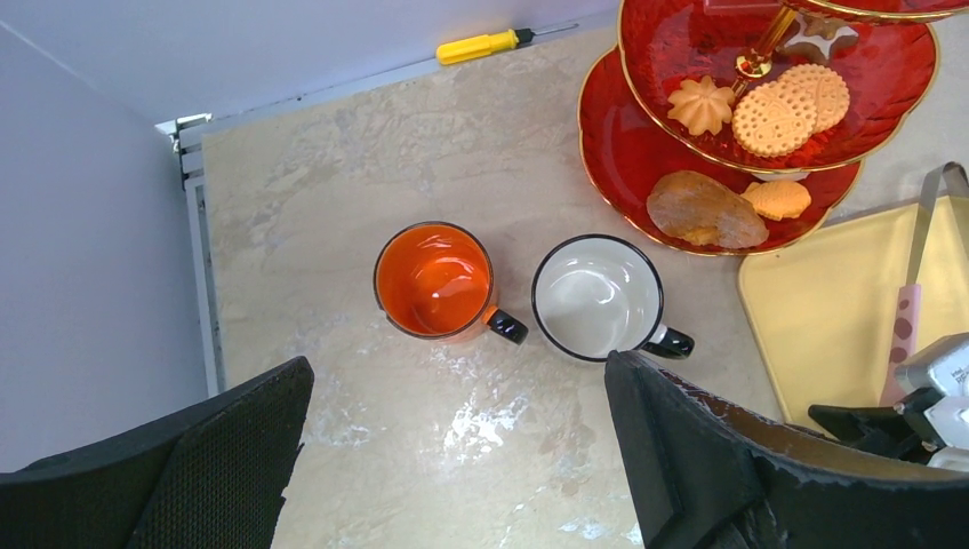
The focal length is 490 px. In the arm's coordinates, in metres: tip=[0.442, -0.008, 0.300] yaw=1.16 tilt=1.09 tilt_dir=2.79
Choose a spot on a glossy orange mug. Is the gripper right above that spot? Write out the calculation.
Glossy orange mug: at (435, 291)
Spot straight below the gripper: (514, 392)
Error right in the image: about -0.070 m
Error up in the image: about 0.088 m
Image right, in the arm's axes = (cos(yaw), sin(yaw)) = (cos(1.16), sin(1.16)) = (0.399, 0.917)
Image up, in the arm's axes = (-sin(yaw), cos(yaw)) = (-0.917, 0.399)
Move = error right * image right + error up * image up = -0.070 * (0.399, 0.917) + 0.088 * (-0.917, 0.399) = (-0.109, -0.029) m
Target = tip + move = (0.442, -0.008) + (-0.109, -0.029) = (0.333, -0.037) m
Distance to move = sqrt((-0.109)^2 + (-0.029)^2) = 0.113 m
Lined up (within 0.02 m)? 0.113 >= 0.02, so no
